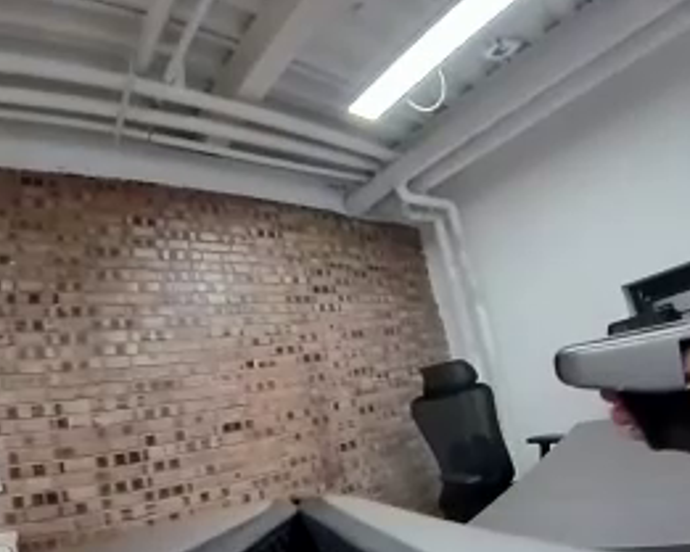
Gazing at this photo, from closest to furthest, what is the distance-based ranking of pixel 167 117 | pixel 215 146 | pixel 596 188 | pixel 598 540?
pixel 598 540, pixel 167 117, pixel 215 146, pixel 596 188

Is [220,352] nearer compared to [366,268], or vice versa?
[220,352]

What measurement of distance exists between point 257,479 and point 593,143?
276.5 centimetres

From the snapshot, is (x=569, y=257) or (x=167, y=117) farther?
(x=569, y=257)

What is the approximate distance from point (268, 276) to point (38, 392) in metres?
1.312

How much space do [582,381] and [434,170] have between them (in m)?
2.507

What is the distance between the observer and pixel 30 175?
4.815 ft

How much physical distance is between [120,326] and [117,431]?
46.4 centimetres

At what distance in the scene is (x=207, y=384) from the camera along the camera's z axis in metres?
1.730

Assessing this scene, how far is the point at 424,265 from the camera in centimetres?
327.1

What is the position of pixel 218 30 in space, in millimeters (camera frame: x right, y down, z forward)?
(-586, -1238, 1749)

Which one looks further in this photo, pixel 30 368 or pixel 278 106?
pixel 278 106

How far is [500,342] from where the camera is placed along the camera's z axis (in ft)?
9.002

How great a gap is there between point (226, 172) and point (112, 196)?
0.698 metres

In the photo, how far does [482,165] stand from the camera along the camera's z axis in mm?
2895

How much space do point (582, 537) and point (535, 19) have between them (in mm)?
2563

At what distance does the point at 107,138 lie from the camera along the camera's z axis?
1771 millimetres

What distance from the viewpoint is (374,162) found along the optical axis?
103.33 inches

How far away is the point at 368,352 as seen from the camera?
250.1cm

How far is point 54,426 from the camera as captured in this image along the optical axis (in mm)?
1225

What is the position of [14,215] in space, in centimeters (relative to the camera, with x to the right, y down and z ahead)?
(-142.2, -29.6, 136.7)

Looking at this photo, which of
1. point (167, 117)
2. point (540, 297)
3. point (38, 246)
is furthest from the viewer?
point (540, 297)

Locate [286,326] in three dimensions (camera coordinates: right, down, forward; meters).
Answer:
(-0.315, 0.276, 2.155)
